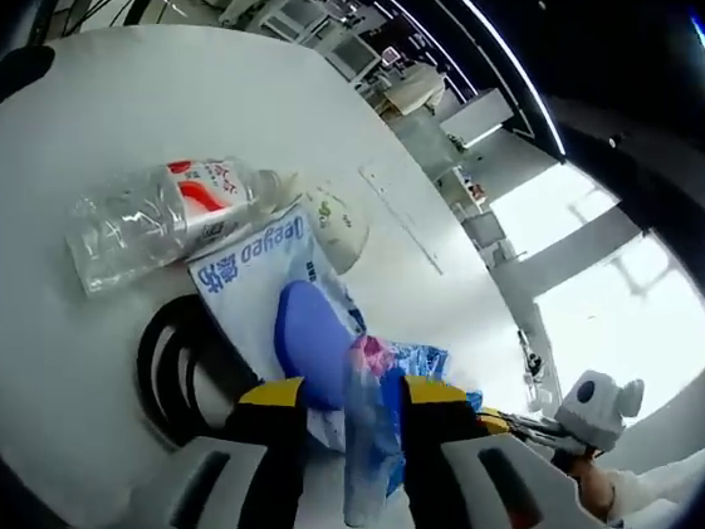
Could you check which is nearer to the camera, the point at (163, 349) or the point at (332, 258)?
the point at (163, 349)
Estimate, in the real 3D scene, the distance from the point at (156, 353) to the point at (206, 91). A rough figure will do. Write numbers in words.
thirty centimetres
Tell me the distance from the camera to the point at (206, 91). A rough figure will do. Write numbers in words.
twenty-four centimetres
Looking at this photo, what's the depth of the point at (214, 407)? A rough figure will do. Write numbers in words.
thirteen centimetres
